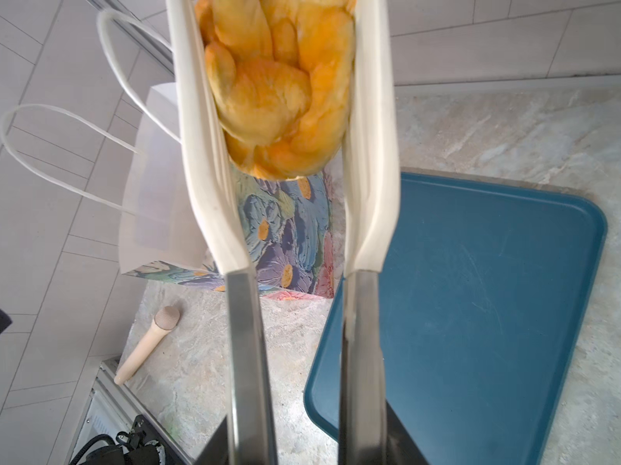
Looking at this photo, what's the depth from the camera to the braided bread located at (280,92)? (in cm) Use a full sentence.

The braided bread located at (280,92) is at a depth of 8.9cm.

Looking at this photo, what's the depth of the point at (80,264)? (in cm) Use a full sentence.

The point at (80,264) is at a depth of 59.3cm.

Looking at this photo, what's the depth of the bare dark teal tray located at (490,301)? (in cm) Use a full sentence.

The bare dark teal tray located at (490,301) is at a depth of 32.3cm.

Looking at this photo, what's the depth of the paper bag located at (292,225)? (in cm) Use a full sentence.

The paper bag located at (292,225) is at a depth of 30.4cm.

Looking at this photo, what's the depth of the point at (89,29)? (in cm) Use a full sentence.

The point at (89,29) is at a depth of 54.2cm.

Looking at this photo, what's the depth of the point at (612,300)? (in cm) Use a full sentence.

The point at (612,300) is at a depth of 28.1cm.

